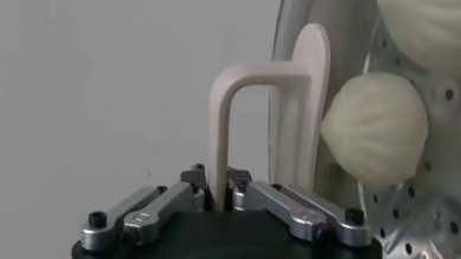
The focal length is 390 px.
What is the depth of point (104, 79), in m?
0.447
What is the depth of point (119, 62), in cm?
44.5
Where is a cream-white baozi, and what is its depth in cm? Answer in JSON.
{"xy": [374, 127], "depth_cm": 23.9}
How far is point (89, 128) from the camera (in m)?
0.455
